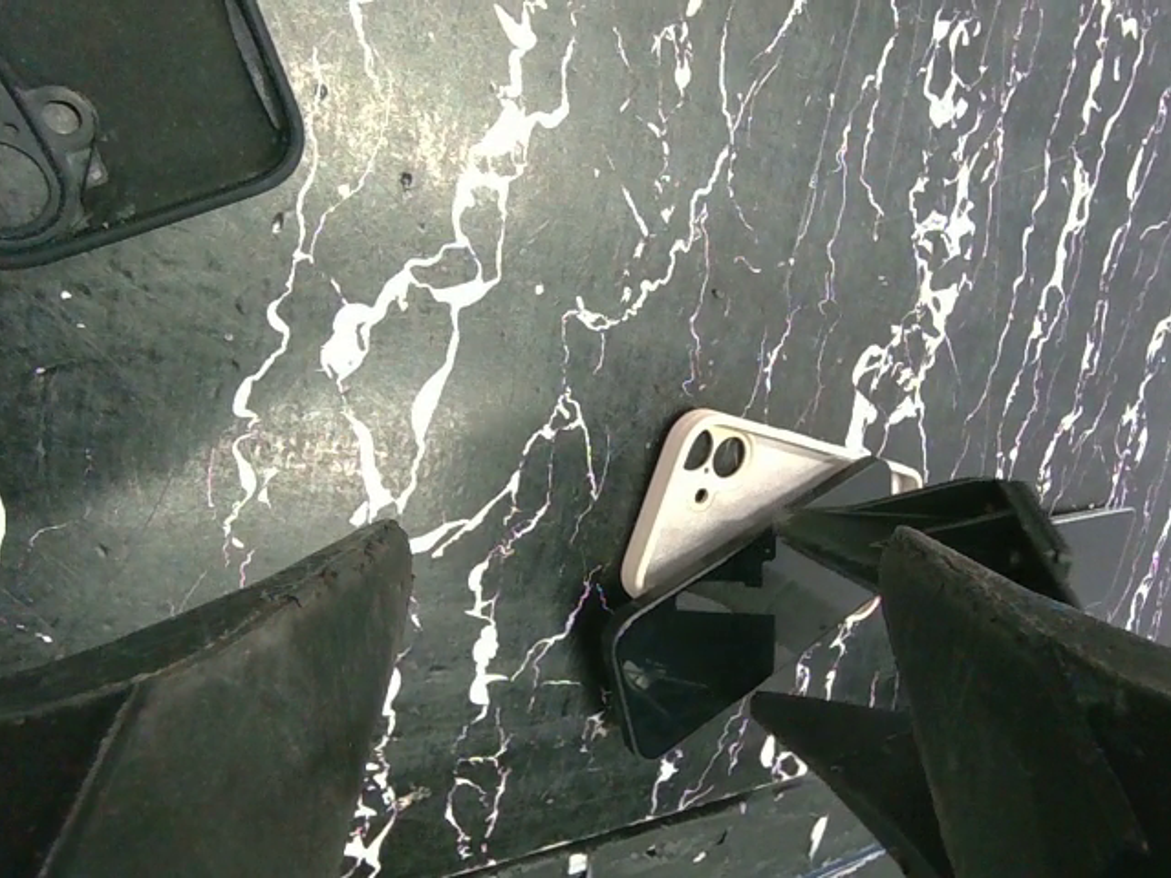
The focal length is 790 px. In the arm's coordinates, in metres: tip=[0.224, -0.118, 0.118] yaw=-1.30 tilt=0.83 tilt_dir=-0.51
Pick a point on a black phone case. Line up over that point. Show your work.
Black phone case: at (112, 119)
Spot straight below the gripper: (428, 417)
Offset right in the picture ≈ -0.064 m
Offset up in the picture ≈ 0.077 m
Picture right, in the arm's axes = (cos(yaw), sin(yaw)) = (cos(-1.30), sin(-1.30)) = (0.267, -0.964)
Picture up, in the arm's axes = (-sin(yaw), cos(yaw)) = (0.964, 0.267)
Move = offset right × picture right + offset up × picture up = -0.064 × (0.267, -0.964) + 0.077 × (0.964, 0.267) = (0.057, 0.082) m
New position = tip + move = (0.224, -0.118) + (0.057, 0.082) = (0.281, -0.036) m
Distance to move = √(0.057² + 0.082²) = 0.100 m
Lined up to begin with (within 0.02 m)? 0.100 ≥ 0.02, so no
